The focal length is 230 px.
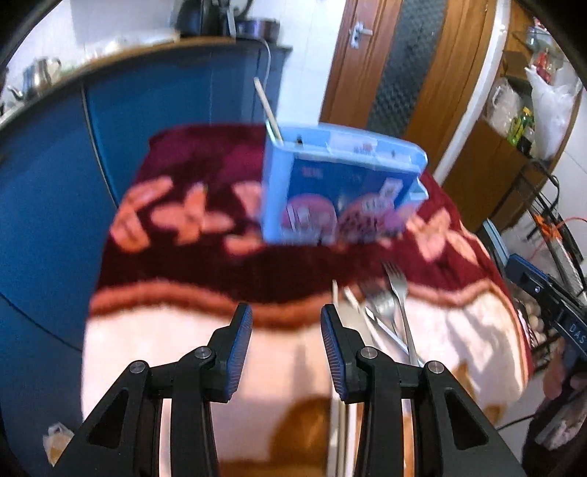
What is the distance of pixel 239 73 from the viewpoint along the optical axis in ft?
2.349

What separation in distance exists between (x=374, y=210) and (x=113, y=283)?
0.273 metres

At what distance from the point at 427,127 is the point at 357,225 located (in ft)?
4.527

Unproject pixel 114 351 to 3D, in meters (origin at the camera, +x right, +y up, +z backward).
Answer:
(-0.151, -0.087, -0.138)

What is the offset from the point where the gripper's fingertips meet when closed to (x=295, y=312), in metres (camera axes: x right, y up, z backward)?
(0.006, -0.019, -0.060)

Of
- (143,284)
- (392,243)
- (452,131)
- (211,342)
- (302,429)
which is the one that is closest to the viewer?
(211,342)

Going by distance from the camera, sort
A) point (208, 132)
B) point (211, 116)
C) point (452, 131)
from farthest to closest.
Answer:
point (452, 131) → point (211, 116) → point (208, 132)

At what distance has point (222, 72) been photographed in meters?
0.615

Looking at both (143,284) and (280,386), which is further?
(143,284)

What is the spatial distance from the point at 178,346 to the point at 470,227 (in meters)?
1.175

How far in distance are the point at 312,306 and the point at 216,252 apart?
0.106 meters

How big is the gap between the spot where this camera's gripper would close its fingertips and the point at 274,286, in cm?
7.4

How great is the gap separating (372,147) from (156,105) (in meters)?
0.569

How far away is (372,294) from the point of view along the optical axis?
0.209 metres

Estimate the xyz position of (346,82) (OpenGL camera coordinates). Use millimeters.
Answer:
(345, 1002, -1035)

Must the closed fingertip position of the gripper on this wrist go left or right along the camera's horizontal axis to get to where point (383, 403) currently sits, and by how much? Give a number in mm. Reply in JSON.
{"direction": "right", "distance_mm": 28}

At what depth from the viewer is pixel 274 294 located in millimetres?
199

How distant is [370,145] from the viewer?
0.225 metres

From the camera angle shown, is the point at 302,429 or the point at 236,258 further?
the point at 236,258

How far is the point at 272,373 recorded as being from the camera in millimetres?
156

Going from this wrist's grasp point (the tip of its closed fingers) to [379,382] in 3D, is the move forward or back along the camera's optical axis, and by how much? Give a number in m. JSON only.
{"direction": "back", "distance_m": 0.071}

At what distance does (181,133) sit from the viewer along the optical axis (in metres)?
0.374

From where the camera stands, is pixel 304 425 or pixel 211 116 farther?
pixel 211 116

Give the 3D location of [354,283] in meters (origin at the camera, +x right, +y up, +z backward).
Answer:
(0.066, -0.032, -0.219)

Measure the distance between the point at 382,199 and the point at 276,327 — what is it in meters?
0.152

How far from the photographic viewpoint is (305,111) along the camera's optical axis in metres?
1.287

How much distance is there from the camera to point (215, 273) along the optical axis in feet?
0.665
